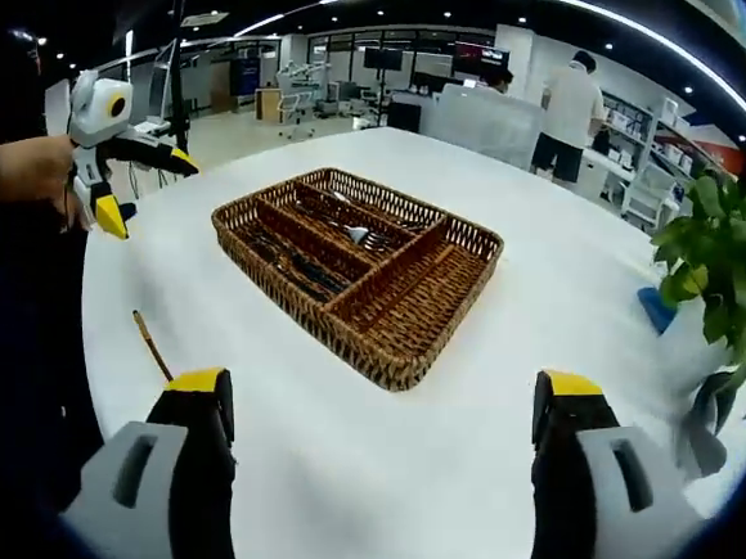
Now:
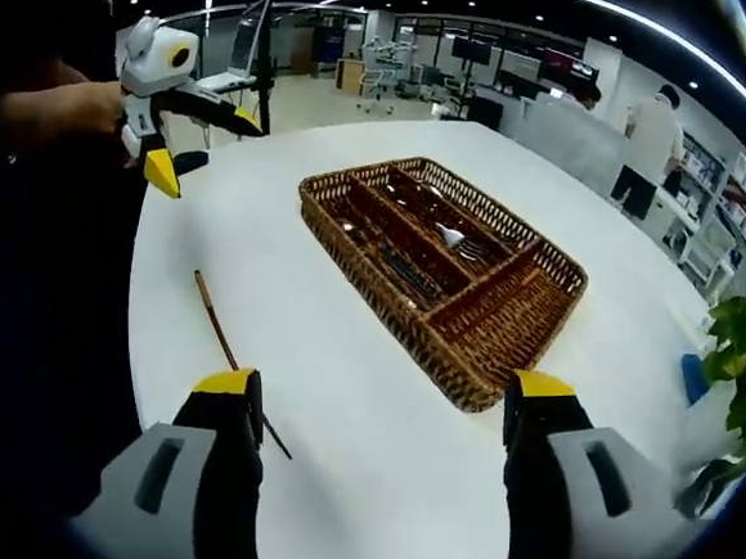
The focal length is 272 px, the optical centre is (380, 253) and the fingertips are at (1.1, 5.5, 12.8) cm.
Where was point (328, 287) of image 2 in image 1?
[247, 302]
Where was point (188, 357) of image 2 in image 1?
[136, 383]
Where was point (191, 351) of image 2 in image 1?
[138, 378]
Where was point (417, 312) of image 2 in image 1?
[318, 304]
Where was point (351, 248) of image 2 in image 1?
[258, 262]
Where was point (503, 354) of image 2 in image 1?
[424, 330]
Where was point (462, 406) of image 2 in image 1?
[386, 386]
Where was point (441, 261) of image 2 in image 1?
[344, 257]
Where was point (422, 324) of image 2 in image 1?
[324, 314]
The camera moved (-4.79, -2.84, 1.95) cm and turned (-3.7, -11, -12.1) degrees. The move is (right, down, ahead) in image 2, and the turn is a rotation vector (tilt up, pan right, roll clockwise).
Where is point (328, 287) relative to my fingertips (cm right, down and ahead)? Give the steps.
Same point in image 1: (247, 302)
Lens distortion: small
With the camera's turn undone = (247, 302) rotated by (3.7, 11, 12.1) degrees = (302, 260)
Shift in y = 260 - 287 = -27 px
Pixels from centre = 260 - 253 = 7 px
Depth = (focal length * move down - pixels from centre * move ahead) / shift = (272 * (-2.84) - 7 * 1.95) / (-27) = (-772.48 - 13.65) / (-27) = -786.13 / (-27) = 29.1 cm
Right of the camera = (x - centre x) * depth / focal length = (328 - 380) * 29.1 / 272 = -5.6 cm
Down from the camera = (y - centre y) * depth / focal length = (287 - 253) * 29.1 / 272 = 3.6 cm
Offset = (right, down, depth) - fingertips = (-5.6, 3.6, 29.1) - (1.1, 5.5, 12.8) = (-6.7, -1.9, 16.3) cm
Would the fingertips close on that exact spot? no
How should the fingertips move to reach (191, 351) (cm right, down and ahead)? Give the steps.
Same point in image 1: (138, 378)
Lens distortion: too large to triangulate
Depth ~ 20.8 cm
Right of the camera ~ -18.8 cm
Down from the camera ~ 9.7 cm
Offset = (right, down, depth) - fingertips = (-18.8, 9.7, 20.8) - (1.1, 5.5, 12.8) = (-19.9, 4.2, 8.0) cm
Would the fingertips close on that exact spot? no
